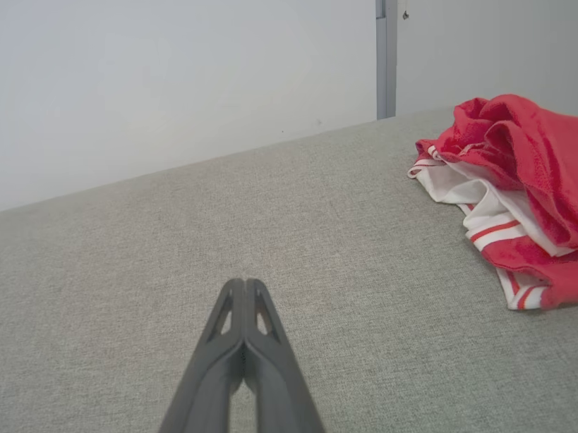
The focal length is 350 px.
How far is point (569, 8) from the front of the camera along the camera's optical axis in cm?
66.7

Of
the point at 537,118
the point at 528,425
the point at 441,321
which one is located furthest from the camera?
the point at 537,118

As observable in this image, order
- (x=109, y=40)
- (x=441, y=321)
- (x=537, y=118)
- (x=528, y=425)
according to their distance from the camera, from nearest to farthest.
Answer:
1. (x=528, y=425)
2. (x=441, y=321)
3. (x=537, y=118)
4. (x=109, y=40)

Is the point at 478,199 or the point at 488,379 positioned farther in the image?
the point at 478,199

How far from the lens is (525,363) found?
0.176m

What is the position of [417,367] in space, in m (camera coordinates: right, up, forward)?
(0.063, -0.075, 0.180)

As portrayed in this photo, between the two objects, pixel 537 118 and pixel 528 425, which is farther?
pixel 537 118

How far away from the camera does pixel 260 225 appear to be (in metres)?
0.284

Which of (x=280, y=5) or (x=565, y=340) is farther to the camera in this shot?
(x=280, y=5)

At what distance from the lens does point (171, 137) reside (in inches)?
23.40

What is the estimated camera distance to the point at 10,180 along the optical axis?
57.9 centimetres

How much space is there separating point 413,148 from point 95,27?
1.574 feet

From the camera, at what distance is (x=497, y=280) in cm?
21.6

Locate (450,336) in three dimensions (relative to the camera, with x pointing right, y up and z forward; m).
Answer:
(0.083, -0.063, 0.191)

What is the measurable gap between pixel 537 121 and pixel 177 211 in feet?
0.930

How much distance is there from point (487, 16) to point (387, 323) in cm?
66.8

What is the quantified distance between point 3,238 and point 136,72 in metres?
0.323

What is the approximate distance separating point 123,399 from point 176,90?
497mm

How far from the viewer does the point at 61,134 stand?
557mm

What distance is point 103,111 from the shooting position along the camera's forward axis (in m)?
0.551

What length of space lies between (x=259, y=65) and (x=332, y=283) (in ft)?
1.460

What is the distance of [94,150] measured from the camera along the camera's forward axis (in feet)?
1.904

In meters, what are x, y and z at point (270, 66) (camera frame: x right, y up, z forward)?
(-0.030, 0.239, 0.567)
